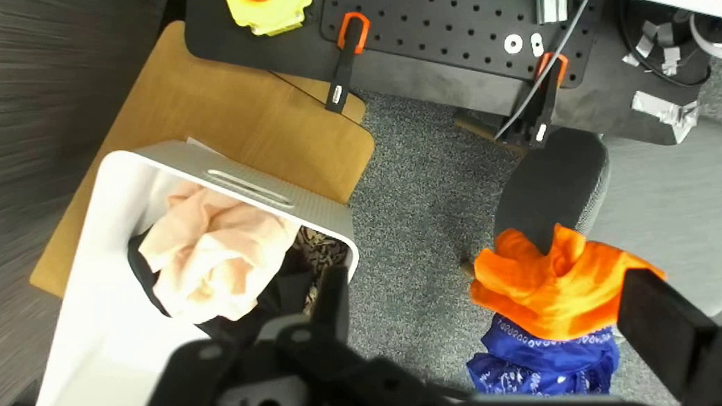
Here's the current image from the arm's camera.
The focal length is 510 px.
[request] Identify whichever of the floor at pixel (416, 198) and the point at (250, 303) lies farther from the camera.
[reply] The floor at pixel (416, 198)
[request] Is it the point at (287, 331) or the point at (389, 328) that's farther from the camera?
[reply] The point at (389, 328)
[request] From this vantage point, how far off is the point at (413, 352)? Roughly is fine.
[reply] 1527 millimetres
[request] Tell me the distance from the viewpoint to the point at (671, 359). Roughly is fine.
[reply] 128 millimetres
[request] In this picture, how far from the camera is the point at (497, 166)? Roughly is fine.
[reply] 1397 millimetres
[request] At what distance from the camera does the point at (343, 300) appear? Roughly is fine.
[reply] 140 millimetres
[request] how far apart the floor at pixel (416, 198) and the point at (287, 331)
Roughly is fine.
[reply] 1313 millimetres
